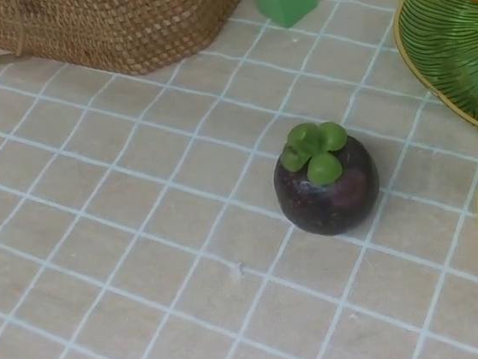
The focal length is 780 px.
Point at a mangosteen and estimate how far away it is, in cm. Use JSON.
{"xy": [325, 171], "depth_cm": 44.5}
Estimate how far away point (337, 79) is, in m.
0.565
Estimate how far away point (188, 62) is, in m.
0.606
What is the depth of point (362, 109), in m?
0.541
